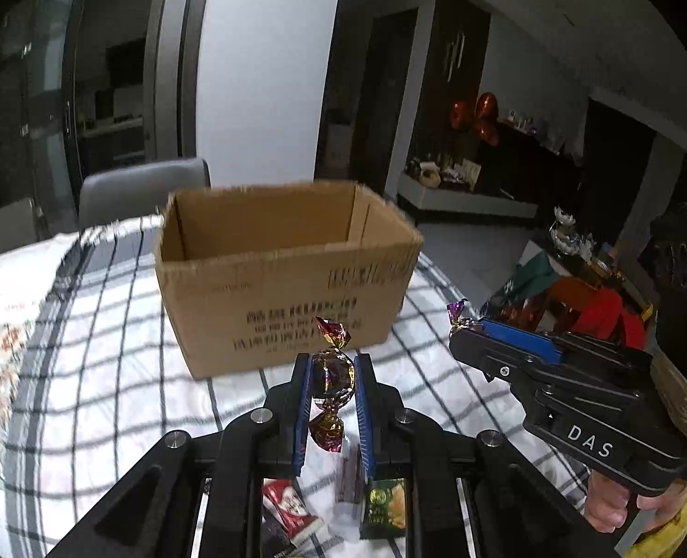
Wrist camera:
In this picture, how far from the camera is the open cardboard box located at 284,275, in cm? A rough figure will do.
22 centimeters
Next: depth of the surface at 397,132 minus depth of the surface at 149,135. (Unit: cm) A rough figure will do.
134 centimeters
I'd like to know which is nearer the camera: the surface at 414,104 or the surface at 511,237.
the surface at 414,104
What's the camera depth reading for the surface at 324,255, in cm? A rough figure will do.
22 centimeters
the camera and the surface at 371,448 less than 16 centimeters apart?
yes
Need depth of the surface at 136,342 from the camera. (Unit: cm) A rough figure will do.
28 centimeters
